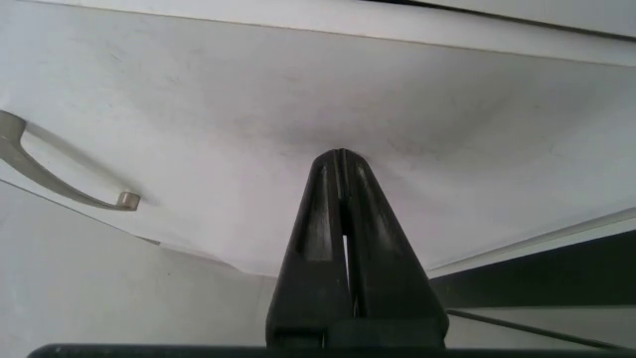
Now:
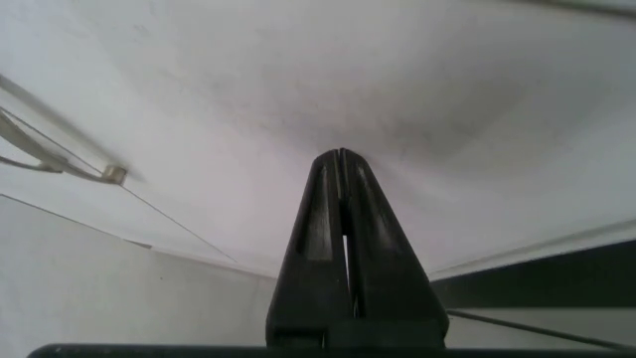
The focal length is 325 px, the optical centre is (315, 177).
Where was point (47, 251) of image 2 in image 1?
[57, 246]
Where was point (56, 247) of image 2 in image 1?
[66, 242]
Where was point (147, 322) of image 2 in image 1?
[154, 318]
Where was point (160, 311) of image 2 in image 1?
[167, 307]
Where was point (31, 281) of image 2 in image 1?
[42, 276]
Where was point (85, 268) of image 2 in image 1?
[95, 263]
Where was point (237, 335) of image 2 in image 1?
[242, 332]
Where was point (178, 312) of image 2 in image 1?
[184, 308]
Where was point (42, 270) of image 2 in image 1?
[52, 265]
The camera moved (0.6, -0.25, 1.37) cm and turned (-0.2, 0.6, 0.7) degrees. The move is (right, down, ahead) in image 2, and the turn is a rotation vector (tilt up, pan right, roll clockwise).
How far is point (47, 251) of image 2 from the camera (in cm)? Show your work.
Match in image 1: (57, 246)
Lens distortion: small
Without the rotation = (57, 246) rotated by (0.2, -0.6, -0.7) degrees = (52, 249)
Disparity in x = 52 - 47 = 5 px, too small to triangulate
Estimated depth ≈ 94.8 cm
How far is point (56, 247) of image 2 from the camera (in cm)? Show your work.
Match in image 1: (66, 242)
Lens distortion: small
Without the rotation = (66, 242) rotated by (0.2, -0.6, -0.7) degrees = (62, 244)
Disparity in x = 62 - 56 = 6 px, too small to triangulate
Estimated depth ≈ 95.2 cm
